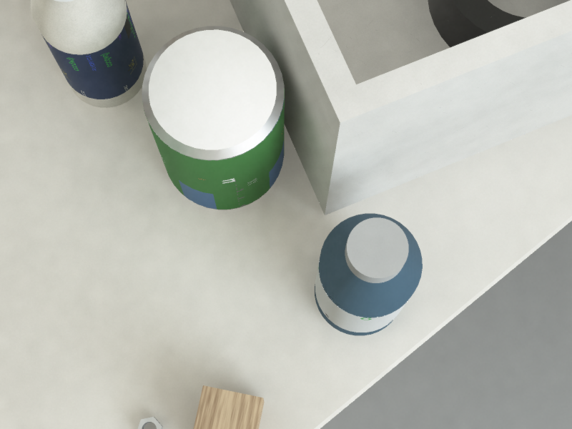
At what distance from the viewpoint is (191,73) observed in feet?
1.717

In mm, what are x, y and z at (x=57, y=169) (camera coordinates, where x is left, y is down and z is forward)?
(141, -28, 625)

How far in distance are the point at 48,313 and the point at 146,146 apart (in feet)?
0.386

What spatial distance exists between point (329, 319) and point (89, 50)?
0.203 m

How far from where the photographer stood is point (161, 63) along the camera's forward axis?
1.721ft

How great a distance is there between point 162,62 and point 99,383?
0.642 feet

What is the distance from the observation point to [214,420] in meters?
0.555

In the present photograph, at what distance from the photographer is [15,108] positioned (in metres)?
0.635

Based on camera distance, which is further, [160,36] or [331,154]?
[160,36]

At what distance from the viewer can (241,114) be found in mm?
518

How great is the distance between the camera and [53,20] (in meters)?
0.530

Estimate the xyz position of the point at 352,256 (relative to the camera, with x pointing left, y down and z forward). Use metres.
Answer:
(-0.032, 0.020, 0.487)

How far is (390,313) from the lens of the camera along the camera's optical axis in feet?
1.740

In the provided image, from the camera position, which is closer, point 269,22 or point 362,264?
point 362,264

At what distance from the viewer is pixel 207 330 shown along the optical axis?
1.972ft

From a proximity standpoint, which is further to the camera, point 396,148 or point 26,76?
point 26,76

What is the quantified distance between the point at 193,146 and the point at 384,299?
0.124m

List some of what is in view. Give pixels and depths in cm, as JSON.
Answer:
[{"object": "bottle", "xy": [367, 273], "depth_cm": 48.5}]
